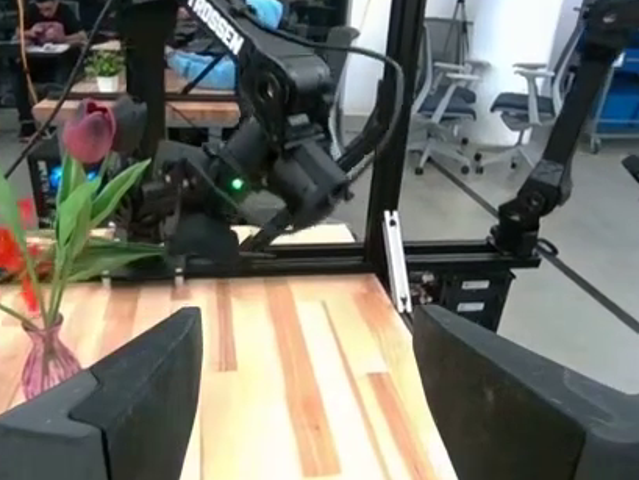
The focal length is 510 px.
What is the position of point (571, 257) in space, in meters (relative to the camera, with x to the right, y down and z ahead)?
(1.373, 0.094, 2.930)

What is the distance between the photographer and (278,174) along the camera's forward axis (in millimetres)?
498

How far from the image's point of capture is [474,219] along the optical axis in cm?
329.6

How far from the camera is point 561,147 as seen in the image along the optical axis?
31.16 inches

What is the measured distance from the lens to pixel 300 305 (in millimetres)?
726

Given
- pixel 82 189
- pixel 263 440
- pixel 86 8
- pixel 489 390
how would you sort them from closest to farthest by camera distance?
pixel 489 390 < pixel 82 189 < pixel 263 440 < pixel 86 8

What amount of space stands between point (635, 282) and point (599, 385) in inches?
122.05

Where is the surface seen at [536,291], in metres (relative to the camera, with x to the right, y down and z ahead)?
(1.046, 0.251, 2.574)

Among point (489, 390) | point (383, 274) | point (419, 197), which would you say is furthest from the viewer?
point (419, 197)

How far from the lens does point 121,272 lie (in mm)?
731

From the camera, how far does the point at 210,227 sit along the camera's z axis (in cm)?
51.3

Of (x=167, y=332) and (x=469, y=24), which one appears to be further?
(x=469, y=24)

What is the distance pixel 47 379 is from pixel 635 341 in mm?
2400

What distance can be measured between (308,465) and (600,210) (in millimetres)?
3682

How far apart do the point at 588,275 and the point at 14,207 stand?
2.852 metres

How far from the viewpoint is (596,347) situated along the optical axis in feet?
7.178

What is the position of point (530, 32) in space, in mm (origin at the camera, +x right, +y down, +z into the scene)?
(1631, -1623, 4113)

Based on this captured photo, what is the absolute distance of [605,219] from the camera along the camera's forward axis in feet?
11.378

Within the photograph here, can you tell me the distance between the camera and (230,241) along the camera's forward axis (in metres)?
0.517

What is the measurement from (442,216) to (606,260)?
91.7 centimetres

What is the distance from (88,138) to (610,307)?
2559 mm

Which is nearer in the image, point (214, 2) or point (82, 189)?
point (82, 189)

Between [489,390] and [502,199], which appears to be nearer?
[489,390]
